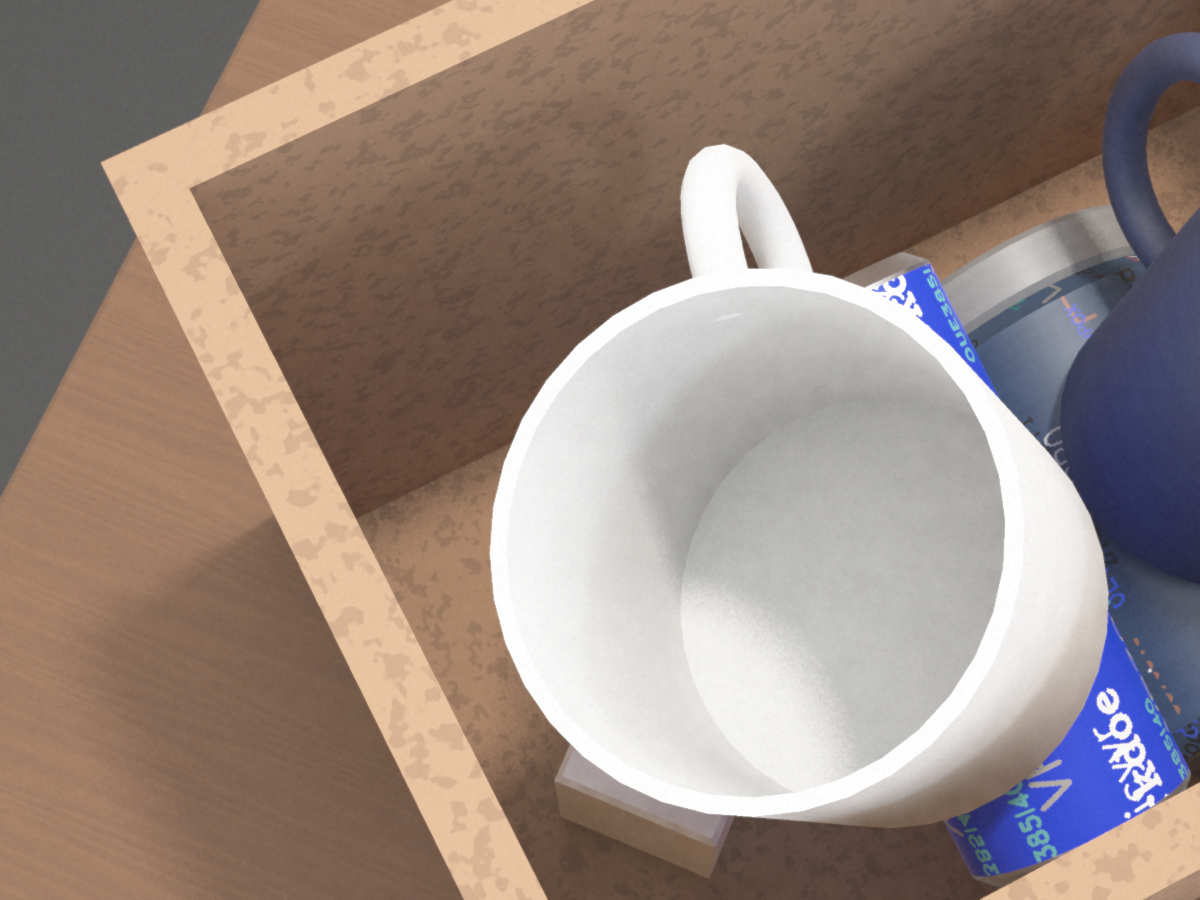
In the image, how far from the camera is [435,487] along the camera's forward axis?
644 millimetres

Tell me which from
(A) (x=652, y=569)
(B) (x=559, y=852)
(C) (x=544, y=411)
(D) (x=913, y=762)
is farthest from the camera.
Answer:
(B) (x=559, y=852)

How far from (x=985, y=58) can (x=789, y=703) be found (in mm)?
168

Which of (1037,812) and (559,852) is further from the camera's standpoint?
(559,852)

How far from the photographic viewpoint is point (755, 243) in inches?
18.83

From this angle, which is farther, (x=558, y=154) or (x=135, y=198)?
(x=558, y=154)

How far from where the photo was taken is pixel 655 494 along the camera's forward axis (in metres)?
0.48

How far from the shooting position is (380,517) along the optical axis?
642mm

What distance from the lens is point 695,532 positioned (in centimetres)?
51.1

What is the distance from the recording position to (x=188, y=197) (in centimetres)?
43.5

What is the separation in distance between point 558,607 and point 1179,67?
0.586 ft

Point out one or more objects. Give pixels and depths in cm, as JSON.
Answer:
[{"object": "mug", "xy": [791, 545], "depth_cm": 50.3}]

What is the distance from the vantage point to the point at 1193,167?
67.0 centimetres

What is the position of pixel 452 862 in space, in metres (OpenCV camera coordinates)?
(-0.024, 0.068, 0.396)

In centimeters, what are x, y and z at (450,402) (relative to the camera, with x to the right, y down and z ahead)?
(-3.7, -1.2, 59.8)

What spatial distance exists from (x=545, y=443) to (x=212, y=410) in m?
0.25

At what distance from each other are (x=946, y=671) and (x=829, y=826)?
0.446 feet

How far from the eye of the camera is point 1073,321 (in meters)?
0.56
